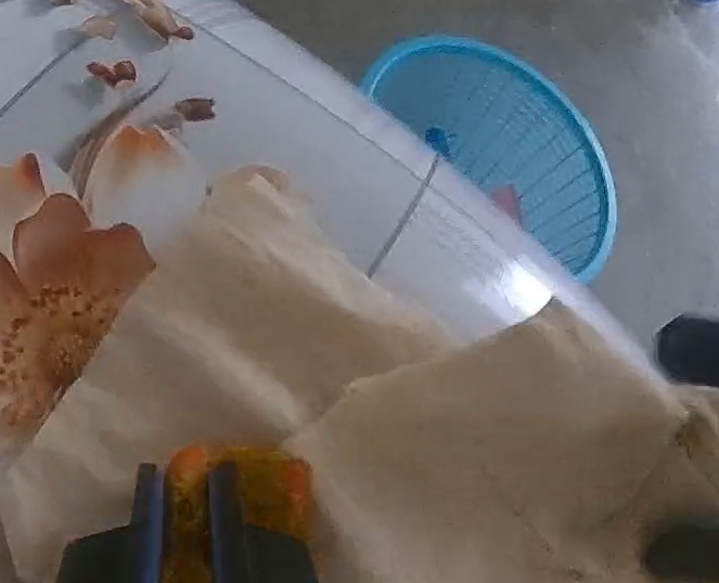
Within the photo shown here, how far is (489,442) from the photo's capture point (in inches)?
5.44

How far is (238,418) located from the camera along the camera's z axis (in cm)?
13.7

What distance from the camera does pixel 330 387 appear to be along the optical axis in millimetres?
145

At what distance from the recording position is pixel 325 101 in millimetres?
187

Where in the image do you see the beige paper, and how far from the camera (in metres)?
(240, 324), 0.144 metres

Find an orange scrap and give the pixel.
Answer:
(249, 488)

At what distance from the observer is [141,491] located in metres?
0.102

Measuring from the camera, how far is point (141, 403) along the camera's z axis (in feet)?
0.435

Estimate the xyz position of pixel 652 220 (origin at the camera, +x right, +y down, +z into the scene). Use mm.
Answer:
(423, -101, 883)

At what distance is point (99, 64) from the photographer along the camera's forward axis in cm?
16.0

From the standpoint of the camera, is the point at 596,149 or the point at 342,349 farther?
the point at 596,149

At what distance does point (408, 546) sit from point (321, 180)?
92 mm

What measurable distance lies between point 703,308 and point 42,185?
919 mm

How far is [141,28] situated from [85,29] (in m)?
0.016

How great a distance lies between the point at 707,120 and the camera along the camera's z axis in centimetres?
102.7

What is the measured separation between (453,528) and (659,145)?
0.972 meters

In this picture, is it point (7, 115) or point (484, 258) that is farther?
point (484, 258)

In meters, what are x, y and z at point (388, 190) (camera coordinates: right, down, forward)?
(0.008, -0.027, 0.178)

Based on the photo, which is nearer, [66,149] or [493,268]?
[66,149]
